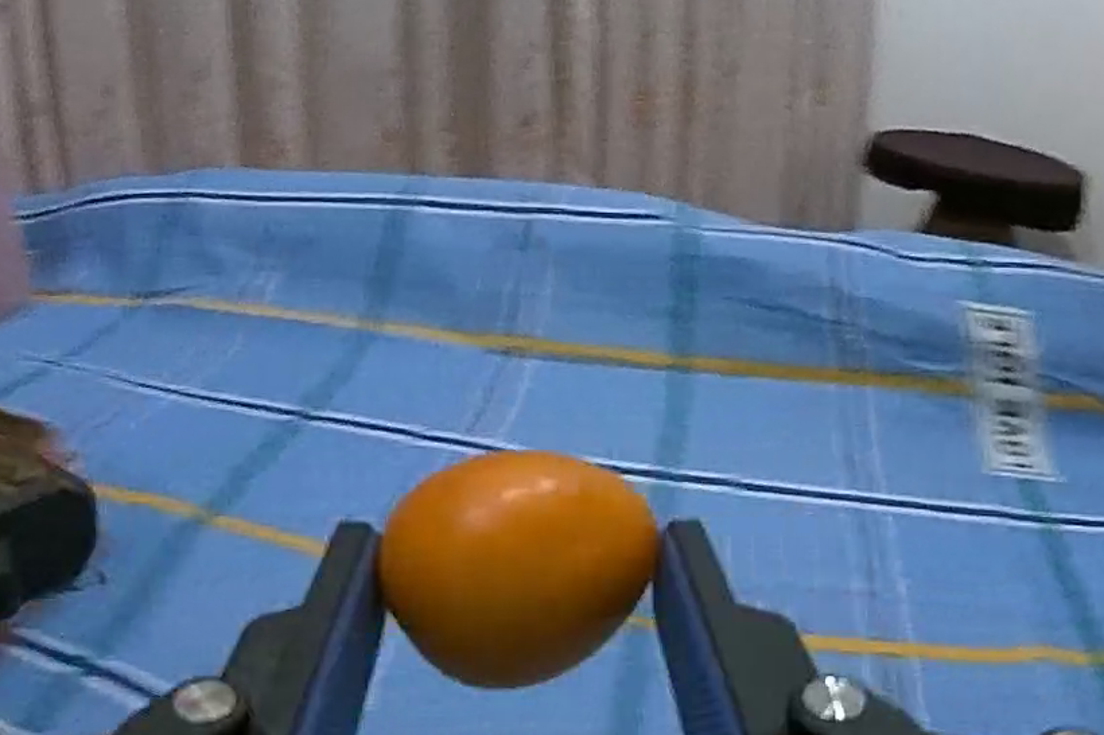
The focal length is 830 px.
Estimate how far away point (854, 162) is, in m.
2.405
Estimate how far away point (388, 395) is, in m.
0.362
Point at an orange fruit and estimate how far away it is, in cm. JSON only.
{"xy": [519, 584], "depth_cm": 10.6}
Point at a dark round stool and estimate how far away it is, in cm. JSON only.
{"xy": [976, 178], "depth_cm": 173.0}
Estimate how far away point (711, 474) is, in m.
0.304
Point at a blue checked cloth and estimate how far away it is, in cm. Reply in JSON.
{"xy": [808, 387], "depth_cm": 35.2}
